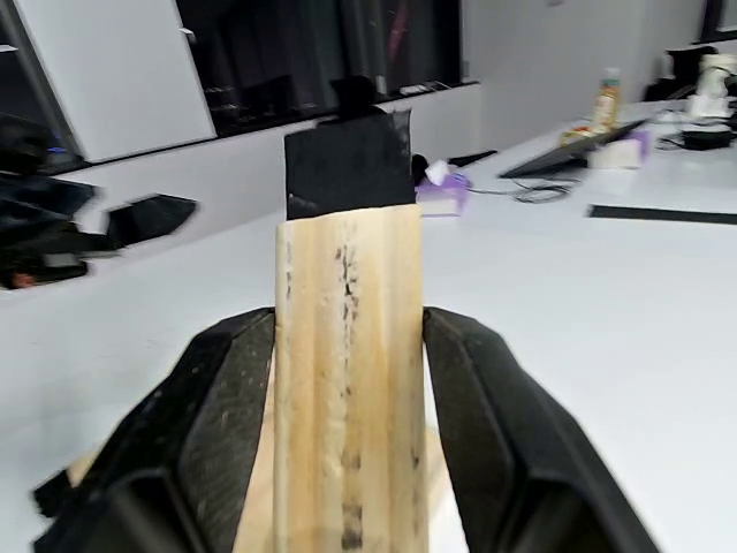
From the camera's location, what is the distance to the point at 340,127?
0.356 ft

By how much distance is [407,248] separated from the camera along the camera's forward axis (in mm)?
94

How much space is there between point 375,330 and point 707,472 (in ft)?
0.88

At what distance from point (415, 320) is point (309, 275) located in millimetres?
31

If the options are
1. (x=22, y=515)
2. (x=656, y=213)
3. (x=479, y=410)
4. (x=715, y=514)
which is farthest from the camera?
(x=656, y=213)

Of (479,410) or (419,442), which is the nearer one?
(479,410)

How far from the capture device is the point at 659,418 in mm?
255

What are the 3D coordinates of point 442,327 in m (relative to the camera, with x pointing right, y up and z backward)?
(0.019, -0.007, -0.081)

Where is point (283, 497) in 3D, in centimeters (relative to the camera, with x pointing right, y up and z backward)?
(-2.1, -5.4, -9.5)

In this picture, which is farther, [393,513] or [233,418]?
[393,513]

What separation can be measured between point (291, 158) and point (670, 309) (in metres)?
0.42

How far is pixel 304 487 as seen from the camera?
0.09 metres

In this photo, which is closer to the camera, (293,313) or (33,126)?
(293,313)

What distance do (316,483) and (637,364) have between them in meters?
0.33

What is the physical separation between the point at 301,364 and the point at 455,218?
26.20 inches

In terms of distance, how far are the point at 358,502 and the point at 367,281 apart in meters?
0.06

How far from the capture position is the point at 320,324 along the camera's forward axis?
9.3cm

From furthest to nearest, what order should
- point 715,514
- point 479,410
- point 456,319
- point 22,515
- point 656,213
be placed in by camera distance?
1. point 656,213
2. point 22,515
3. point 715,514
4. point 456,319
5. point 479,410

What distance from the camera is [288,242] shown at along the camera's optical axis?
9.8 centimetres

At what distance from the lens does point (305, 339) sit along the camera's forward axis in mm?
94

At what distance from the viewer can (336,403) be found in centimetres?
9.1

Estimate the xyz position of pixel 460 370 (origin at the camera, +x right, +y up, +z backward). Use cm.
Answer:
(1.9, -1.5, -6.9)

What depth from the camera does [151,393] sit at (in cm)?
6.2
